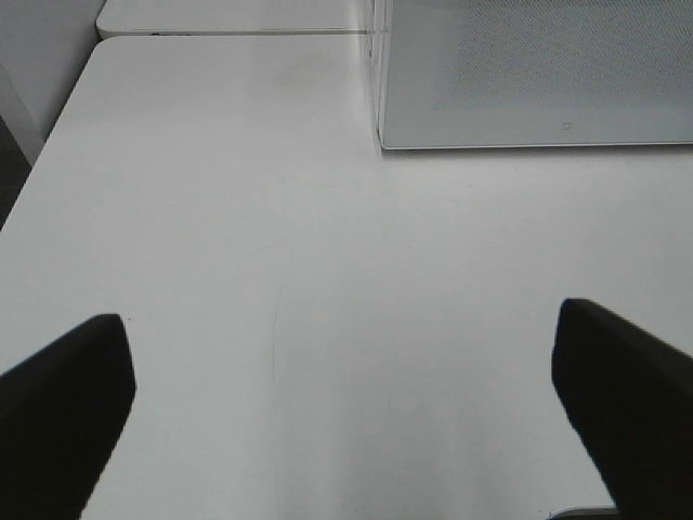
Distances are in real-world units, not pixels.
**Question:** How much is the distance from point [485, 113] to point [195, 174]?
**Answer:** The vector from point [485, 113] to point [195, 174] has a length of 11.1 inches.

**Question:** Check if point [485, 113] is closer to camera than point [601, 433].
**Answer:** no

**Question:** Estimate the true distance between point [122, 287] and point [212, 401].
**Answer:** Taking depth into account, point [122, 287] and point [212, 401] are 5.2 inches apart.

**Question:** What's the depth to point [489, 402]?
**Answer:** Seen from the camera, point [489, 402] lies at a depth of 14.6 inches.

